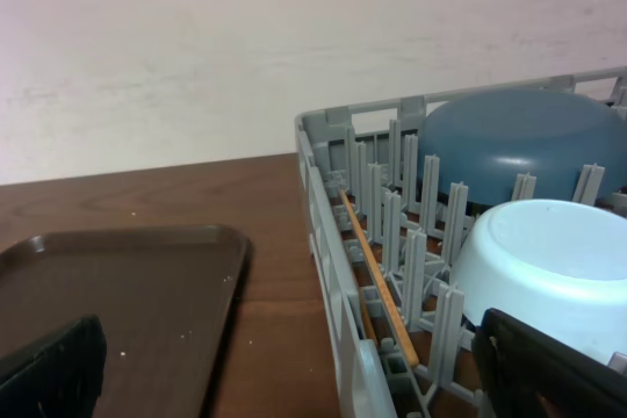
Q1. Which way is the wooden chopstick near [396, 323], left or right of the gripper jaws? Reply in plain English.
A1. To line up with the wooden chopstick near [396, 323], the gripper must shift right.

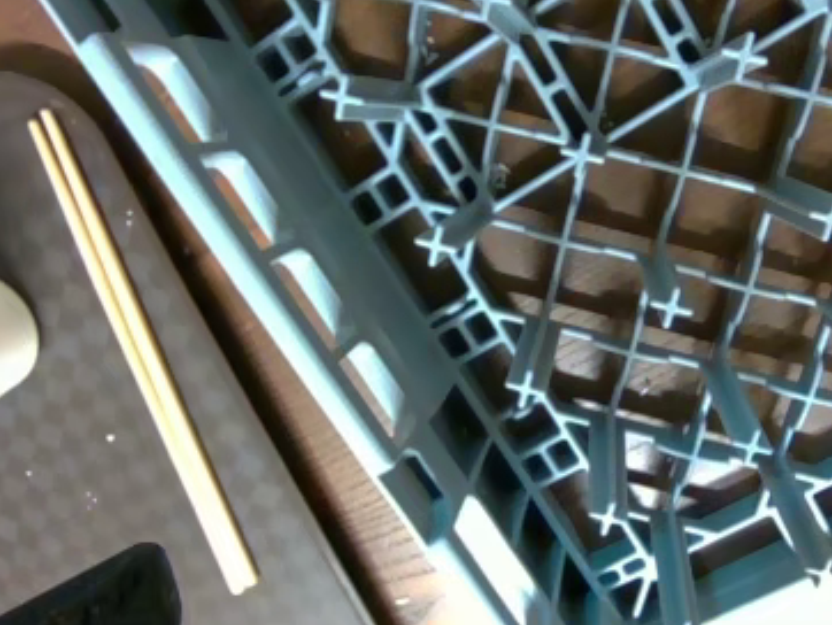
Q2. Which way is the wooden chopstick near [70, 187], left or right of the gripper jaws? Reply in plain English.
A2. To line up with the wooden chopstick near [70, 187], the gripper must shift left.

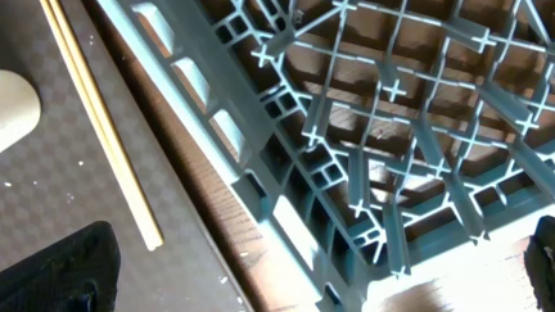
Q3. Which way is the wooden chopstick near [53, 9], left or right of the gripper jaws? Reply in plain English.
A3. To line up with the wooden chopstick near [53, 9], the gripper must shift left.

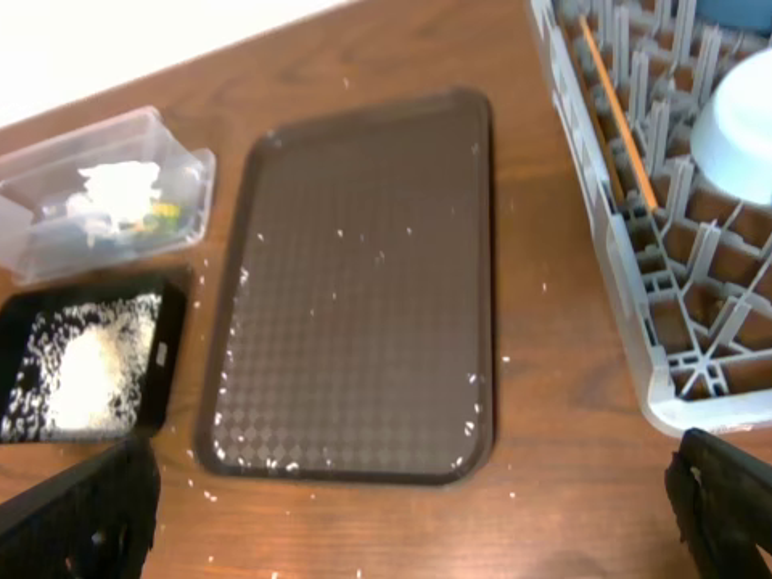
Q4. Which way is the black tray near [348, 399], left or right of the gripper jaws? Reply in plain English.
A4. To line up with the black tray near [348, 399], the gripper must shift left.

